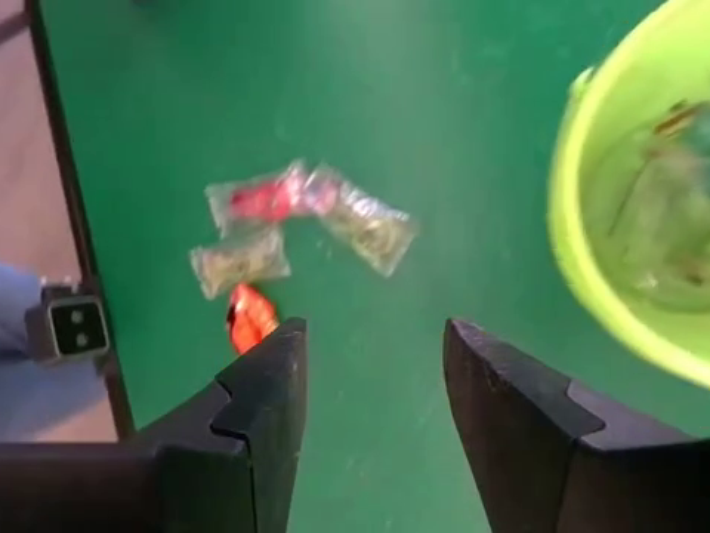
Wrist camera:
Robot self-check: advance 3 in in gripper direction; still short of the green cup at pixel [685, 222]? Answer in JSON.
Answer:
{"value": true}
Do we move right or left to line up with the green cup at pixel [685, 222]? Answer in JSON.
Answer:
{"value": "right"}
